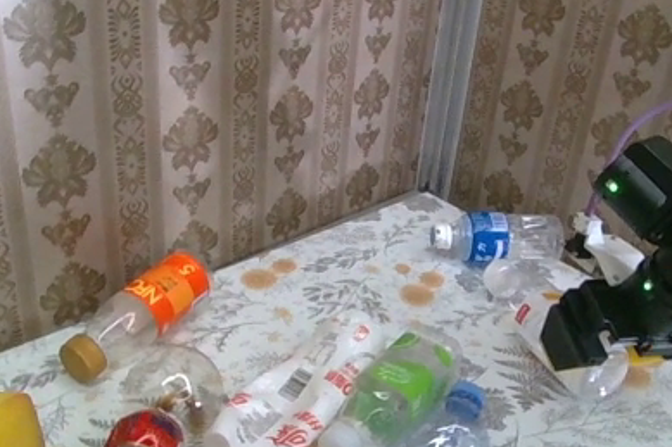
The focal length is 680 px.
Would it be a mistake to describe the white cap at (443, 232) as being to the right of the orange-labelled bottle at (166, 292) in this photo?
No
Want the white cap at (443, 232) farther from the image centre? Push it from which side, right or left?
Left
